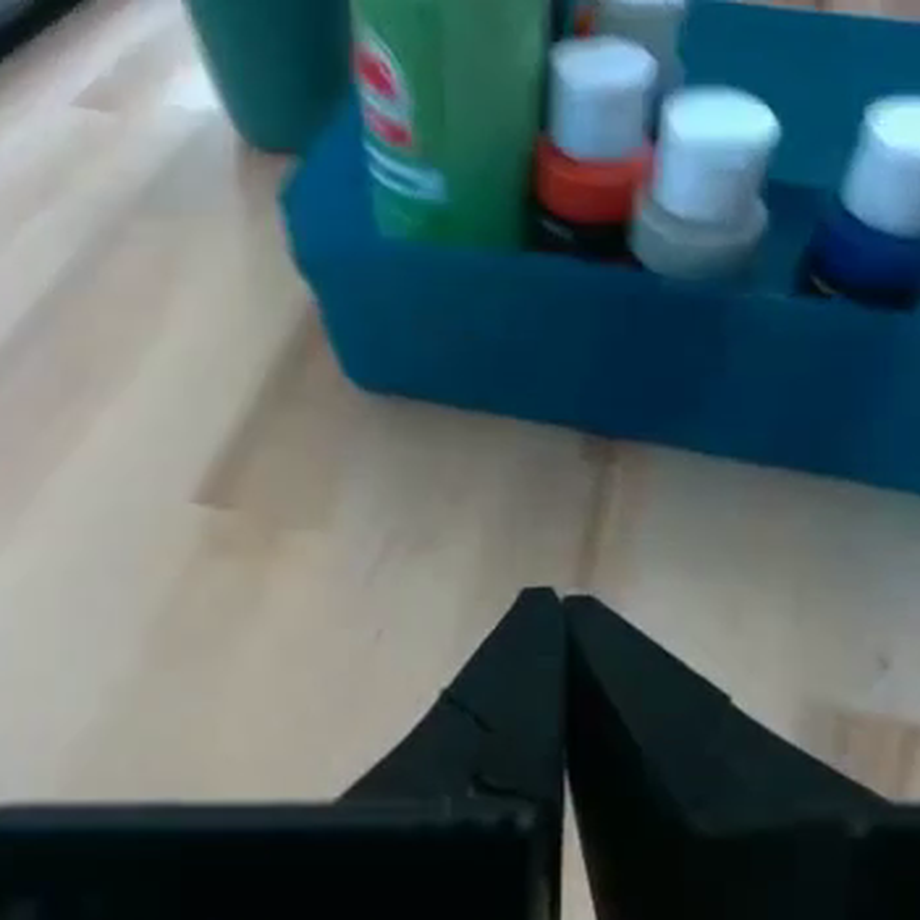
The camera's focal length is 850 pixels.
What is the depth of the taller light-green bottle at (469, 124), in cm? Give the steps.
Actual size ≈ 4.7 cm
Edge pixels: (363, 124), (538, 124)
Size in the image = 538 − 363 = 175 px
Depth = focal length × actual size ÷ size in the image = 850 × 4.7 ÷ 175 = 22.8 cm
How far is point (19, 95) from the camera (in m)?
0.42
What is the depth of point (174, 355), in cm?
29.8
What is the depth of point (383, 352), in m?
0.27
